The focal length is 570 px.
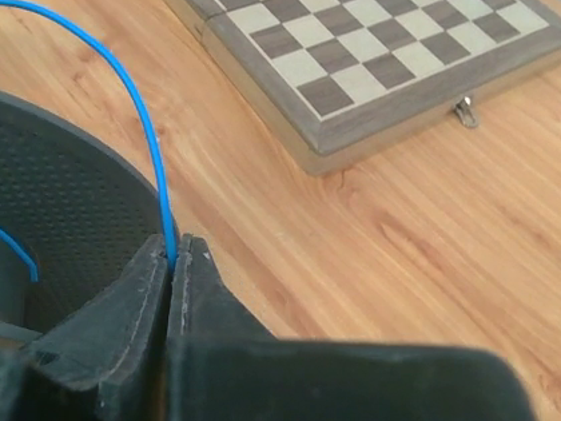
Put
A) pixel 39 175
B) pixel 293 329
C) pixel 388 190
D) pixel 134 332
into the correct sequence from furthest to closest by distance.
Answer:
pixel 388 190, pixel 293 329, pixel 39 175, pixel 134 332

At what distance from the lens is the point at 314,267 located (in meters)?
0.357

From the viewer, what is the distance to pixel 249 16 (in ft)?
1.421

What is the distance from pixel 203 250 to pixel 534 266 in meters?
0.324

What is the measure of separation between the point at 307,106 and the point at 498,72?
0.542ft

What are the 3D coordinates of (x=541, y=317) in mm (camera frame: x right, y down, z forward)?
(156, 64, 377)

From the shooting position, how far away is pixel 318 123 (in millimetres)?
389

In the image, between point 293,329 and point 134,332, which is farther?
point 293,329

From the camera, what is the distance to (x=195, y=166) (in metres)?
0.377

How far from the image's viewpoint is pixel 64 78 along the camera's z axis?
392 mm

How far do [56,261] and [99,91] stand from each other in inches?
8.86

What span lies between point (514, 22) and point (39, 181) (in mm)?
449

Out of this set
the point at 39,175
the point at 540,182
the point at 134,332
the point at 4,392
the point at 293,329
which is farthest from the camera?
the point at 540,182

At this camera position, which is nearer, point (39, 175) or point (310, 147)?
point (39, 175)

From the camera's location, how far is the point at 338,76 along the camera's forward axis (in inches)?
16.50

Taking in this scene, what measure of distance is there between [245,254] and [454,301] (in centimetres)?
13.0

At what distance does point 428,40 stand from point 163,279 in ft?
1.338

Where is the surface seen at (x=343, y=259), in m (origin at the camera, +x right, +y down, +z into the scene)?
(0.037, 0.030, 0.366)

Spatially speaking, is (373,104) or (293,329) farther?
(373,104)

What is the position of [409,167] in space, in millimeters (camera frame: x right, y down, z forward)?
(89, -31, 421)

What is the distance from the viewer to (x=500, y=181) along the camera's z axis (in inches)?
17.04

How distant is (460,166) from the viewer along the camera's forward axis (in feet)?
1.416

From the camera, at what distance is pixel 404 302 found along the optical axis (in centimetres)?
36.0
